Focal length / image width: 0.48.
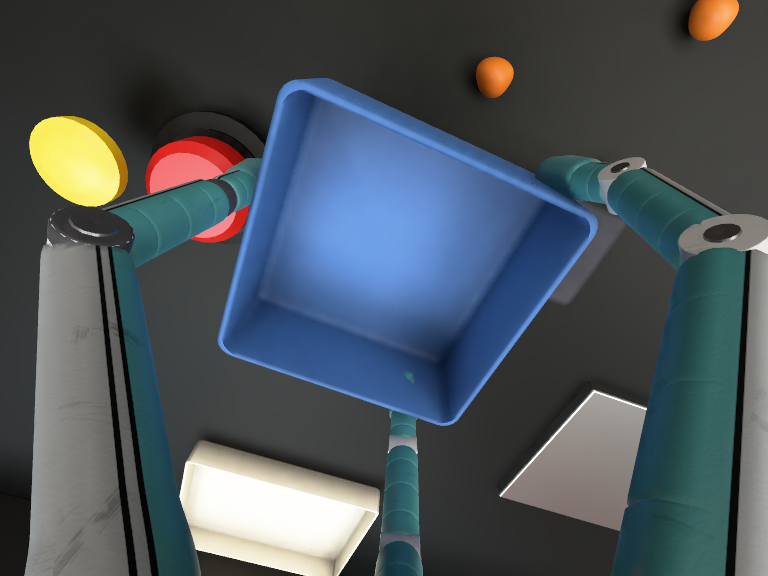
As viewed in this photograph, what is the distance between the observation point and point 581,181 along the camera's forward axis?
0.430ft

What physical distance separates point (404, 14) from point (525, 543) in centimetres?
59.8

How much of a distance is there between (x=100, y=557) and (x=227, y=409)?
0.405 metres

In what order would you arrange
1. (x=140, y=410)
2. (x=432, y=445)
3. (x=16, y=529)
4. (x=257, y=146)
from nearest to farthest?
(x=140, y=410), (x=257, y=146), (x=432, y=445), (x=16, y=529)

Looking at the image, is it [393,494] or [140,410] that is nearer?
[140,410]

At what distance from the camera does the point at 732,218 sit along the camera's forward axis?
7.7 centimetres

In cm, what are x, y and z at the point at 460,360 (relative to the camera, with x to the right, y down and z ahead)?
(4.1, 3.9, 20.5)

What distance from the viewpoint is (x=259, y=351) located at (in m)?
0.181

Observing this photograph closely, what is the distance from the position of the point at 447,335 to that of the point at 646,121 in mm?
197

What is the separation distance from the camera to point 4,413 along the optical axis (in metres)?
0.429

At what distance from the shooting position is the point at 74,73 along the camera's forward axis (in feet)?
0.843

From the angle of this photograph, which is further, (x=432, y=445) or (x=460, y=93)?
(x=432, y=445)

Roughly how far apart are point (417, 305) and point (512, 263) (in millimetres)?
55

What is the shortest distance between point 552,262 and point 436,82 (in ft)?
0.521

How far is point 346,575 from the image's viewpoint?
0.571m

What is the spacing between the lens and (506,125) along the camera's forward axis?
0.260m

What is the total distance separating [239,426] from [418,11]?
411mm

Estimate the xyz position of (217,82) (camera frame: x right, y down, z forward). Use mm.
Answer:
(-111, -137, 255)

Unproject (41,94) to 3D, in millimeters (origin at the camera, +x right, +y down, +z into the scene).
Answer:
(-236, -133, 264)

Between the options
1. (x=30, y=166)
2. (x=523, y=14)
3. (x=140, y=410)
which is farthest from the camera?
(x=30, y=166)

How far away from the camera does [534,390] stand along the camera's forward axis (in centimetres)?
37.5

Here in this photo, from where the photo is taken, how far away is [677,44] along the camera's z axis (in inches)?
9.18

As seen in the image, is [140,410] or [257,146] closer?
[140,410]
